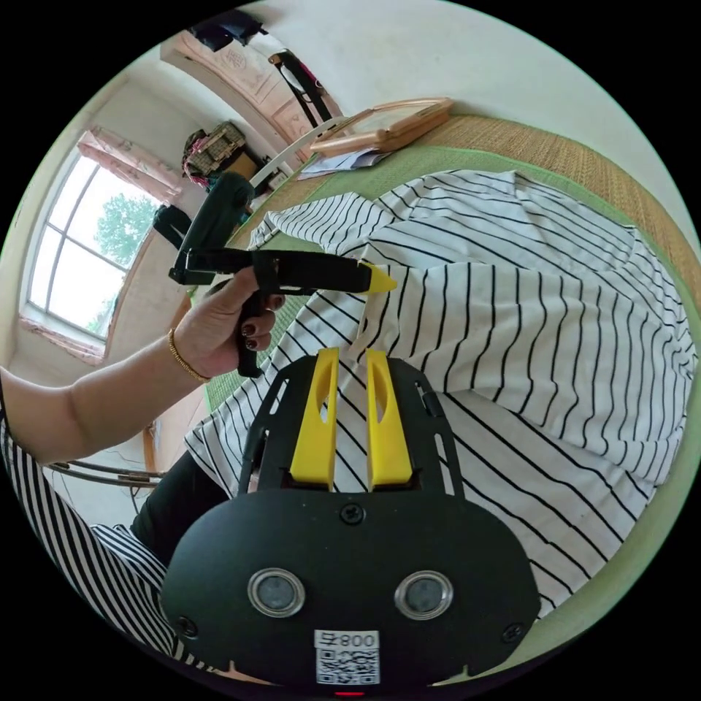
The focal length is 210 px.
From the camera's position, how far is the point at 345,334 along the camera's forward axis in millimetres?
269

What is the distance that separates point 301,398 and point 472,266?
0.24 m

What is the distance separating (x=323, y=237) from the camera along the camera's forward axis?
35.2cm

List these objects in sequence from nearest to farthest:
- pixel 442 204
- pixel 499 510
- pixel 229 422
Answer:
pixel 499 510, pixel 442 204, pixel 229 422

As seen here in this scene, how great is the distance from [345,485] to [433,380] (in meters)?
0.15

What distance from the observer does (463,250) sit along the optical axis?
0.22m

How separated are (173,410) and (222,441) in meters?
2.62

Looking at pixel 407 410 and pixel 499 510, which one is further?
pixel 499 510

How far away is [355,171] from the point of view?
0.41 meters

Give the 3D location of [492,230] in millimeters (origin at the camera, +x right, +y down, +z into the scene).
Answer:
(184, -168, 207)

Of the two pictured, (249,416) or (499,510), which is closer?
(499,510)

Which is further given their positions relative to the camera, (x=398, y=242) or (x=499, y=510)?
(x=398, y=242)

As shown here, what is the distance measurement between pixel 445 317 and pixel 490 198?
223 millimetres

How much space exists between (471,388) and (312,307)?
0.24 meters

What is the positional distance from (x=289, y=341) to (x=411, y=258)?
8.56 inches

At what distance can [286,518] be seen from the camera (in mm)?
42

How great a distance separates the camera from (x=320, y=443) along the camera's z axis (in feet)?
0.22

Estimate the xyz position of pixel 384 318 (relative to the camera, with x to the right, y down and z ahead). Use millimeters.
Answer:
(36, -47, 244)

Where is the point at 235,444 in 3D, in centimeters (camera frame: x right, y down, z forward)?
(-20.2, 14.8, 29.6)

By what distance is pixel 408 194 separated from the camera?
0.940ft

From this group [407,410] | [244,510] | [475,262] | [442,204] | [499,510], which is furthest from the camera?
[442,204]

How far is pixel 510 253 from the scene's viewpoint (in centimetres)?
18.9

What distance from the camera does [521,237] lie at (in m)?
0.19
